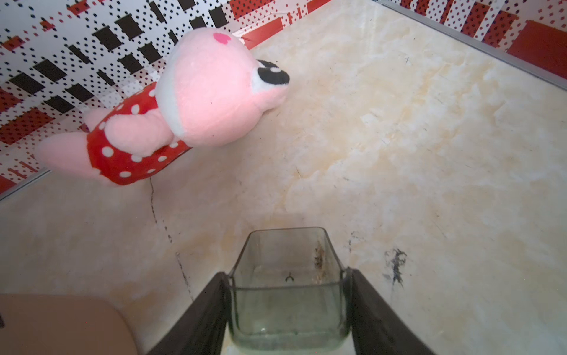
jaw alignment to the pink plush @ (213, 93) ... 5.7 cm left and 7.2 cm up
fingertip approach distance the pink plush @ (213, 93) ... 10.0 cm
